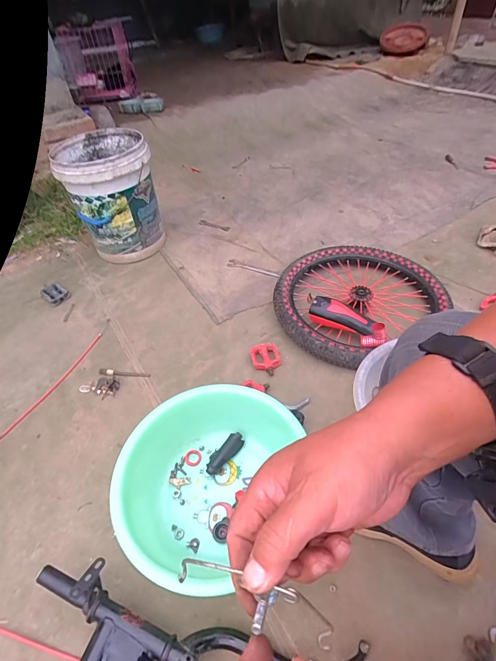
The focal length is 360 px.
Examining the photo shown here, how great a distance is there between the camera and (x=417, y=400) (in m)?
0.227

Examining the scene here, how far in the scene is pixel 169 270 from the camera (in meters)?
1.264

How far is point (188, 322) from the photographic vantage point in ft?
3.561

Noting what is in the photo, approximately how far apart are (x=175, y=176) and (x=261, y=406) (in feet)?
4.837

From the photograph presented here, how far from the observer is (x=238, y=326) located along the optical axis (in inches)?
40.78

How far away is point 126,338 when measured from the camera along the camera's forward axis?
104.8 cm

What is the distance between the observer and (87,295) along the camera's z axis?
119.7 cm

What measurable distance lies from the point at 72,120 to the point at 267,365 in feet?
5.016

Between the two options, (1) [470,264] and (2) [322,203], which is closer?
(1) [470,264]

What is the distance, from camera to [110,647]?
0.515 metres

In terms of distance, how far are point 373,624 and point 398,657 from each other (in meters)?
0.048

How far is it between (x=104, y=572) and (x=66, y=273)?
0.990 meters

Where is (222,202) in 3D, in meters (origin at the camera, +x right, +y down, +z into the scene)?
(-0.113, -0.574, 1.600)

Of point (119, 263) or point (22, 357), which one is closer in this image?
point (22, 357)

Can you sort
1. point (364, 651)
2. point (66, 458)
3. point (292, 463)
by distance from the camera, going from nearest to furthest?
point (292, 463), point (364, 651), point (66, 458)

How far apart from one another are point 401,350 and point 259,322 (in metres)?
0.676

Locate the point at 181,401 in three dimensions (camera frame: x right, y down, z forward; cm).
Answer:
(-13.6, 14.7, 73.8)

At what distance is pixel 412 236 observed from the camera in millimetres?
1277

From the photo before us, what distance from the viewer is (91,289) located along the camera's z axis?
3.979 feet

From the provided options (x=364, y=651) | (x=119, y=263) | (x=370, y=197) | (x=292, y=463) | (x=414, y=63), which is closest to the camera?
(x=292, y=463)

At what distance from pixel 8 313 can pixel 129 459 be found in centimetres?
75.0

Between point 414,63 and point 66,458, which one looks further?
point 414,63

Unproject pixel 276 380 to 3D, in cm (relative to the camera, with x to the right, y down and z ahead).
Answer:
(7.0, 12.4, 88.3)
